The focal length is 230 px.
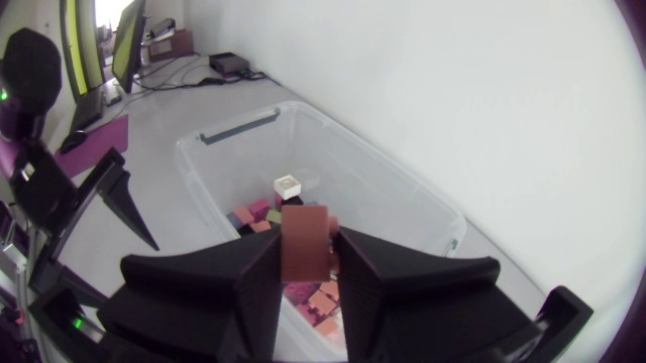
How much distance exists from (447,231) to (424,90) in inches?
13.08

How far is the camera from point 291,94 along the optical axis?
76.5 cm

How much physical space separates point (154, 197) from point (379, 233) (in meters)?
0.41

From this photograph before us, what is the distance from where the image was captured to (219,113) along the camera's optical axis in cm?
62.5

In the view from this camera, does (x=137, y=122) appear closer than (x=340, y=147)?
No

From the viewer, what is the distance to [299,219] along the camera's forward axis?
92 millimetres

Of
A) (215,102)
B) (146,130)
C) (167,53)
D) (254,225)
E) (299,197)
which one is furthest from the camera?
(167,53)

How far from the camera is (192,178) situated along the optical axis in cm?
19.8

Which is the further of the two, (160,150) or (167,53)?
(167,53)

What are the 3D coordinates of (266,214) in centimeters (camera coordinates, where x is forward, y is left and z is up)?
(35.7, 7.5, -7.1)

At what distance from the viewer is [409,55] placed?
0.41m

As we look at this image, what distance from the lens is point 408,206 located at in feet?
0.77

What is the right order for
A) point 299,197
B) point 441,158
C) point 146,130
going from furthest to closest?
point 146,130 → point 441,158 → point 299,197

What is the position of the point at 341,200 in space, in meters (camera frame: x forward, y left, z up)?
(0.317, -0.039, -0.042)

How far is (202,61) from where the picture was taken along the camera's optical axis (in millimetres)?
1036

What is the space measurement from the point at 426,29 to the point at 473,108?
7.11 inches

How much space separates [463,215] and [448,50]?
1.176ft

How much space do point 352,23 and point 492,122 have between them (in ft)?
1.29

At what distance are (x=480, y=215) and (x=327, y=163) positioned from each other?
379 mm

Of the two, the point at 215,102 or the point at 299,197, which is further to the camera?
the point at 215,102

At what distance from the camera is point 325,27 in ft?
1.81

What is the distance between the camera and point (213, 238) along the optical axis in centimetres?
33.6

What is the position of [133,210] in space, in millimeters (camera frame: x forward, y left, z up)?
(157, 161, -36)
